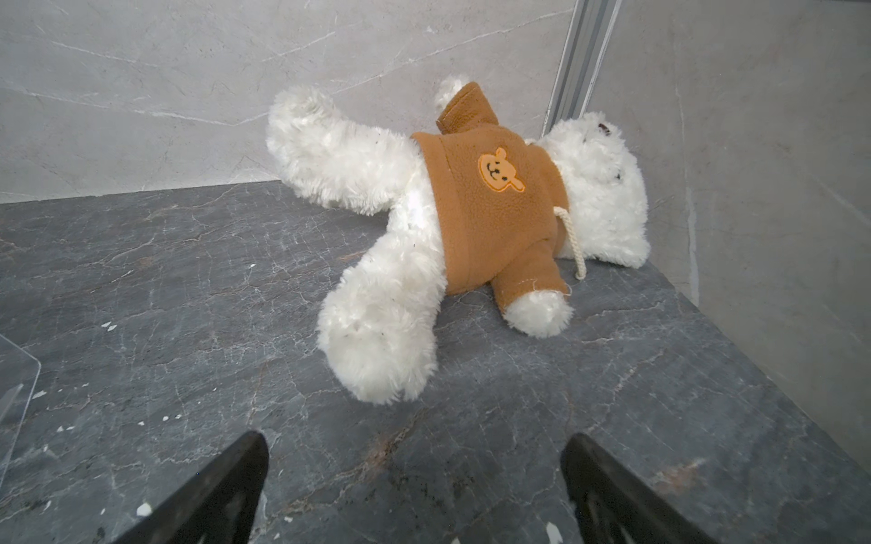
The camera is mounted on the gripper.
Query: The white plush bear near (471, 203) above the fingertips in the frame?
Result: yes
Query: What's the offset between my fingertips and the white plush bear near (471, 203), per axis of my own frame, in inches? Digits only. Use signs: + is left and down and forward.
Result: (-1.3, -1.4, +5.6)
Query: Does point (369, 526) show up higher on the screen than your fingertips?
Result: no
